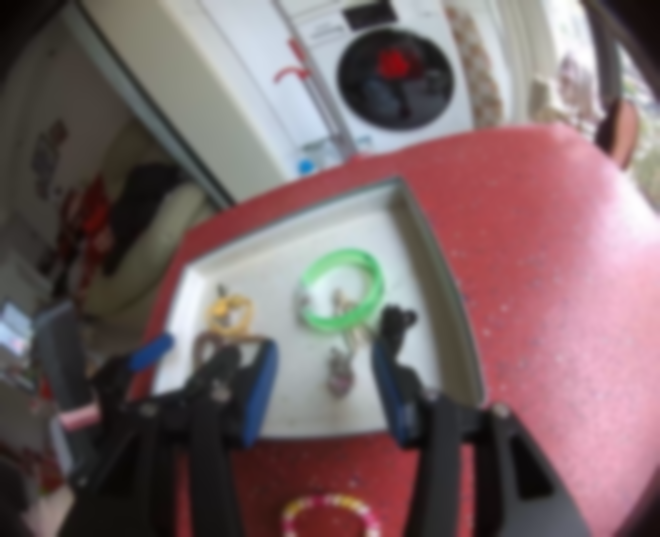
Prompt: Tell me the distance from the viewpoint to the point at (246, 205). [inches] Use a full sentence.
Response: Looking through the camera, the point at (246, 205) is about 15.9 in away.

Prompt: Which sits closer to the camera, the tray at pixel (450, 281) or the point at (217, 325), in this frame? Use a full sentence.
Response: The tray at pixel (450, 281) and the point at (217, 325) differ in depth, and the closer of them is the tray at pixel (450, 281).

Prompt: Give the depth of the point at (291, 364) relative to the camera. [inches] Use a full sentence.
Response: The distance from the camera to the point at (291, 364) is 7.8 in.

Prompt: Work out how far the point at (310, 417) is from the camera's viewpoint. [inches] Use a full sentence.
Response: Seen from the camera, the point at (310, 417) lies at a depth of 6.6 in.

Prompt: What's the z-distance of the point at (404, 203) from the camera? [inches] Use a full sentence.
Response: The camera sees the point at (404, 203) at a depth of 9.6 in.

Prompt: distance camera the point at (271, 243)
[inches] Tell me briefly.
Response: The depth of the point at (271, 243) is 11.3 in.

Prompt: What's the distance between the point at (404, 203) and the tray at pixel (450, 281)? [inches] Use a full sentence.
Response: Taking depth into account, the point at (404, 203) and the tray at pixel (450, 281) are 4.8 in apart.

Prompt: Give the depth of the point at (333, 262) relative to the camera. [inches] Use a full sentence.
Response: Seen from the camera, the point at (333, 262) lies at a depth of 9.0 in.

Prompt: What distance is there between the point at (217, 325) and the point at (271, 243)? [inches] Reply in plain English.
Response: Straight-line distance, the point at (217, 325) to the point at (271, 243): 4.4 in.

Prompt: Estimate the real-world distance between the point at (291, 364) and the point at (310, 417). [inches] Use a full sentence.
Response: A string stretched from the point at (291, 364) to the point at (310, 417) would measure 1.9 in.

